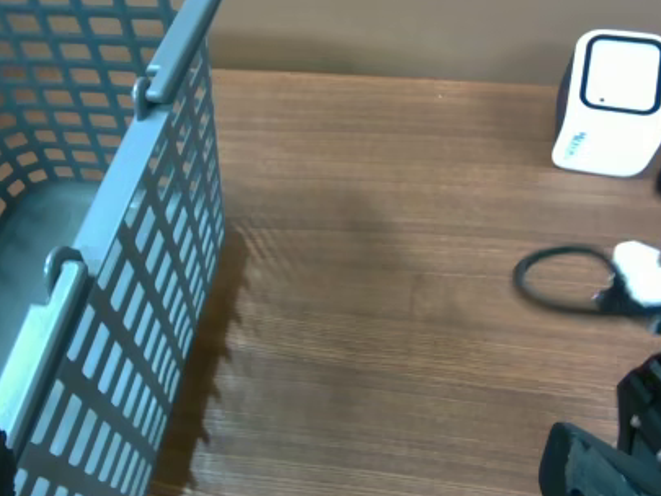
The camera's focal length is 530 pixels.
the spot at (x=395, y=128) camera depth: 62.0 cm
the spot at (x=635, y=382) camera distance: 31.2 cm
the spot at (x=390, y=266) distance from lens: 51.5 cm
Euclidean distance the spot at (x=390, y=266) to the spot at (x=335, y=315): 7.5 cm
distance from the spot at (x=647, y=304) to the spot at (x=635, y=382): 4.9 cm
the spot at (x=621, y=416) z-depth: 32.9 cm
spatial distance the spot at (x=621, y=416) to the spot at (x=395, y=128): 38.9 cm
the spot at (x=647, y=304) depth (from camera): 33.1 cm
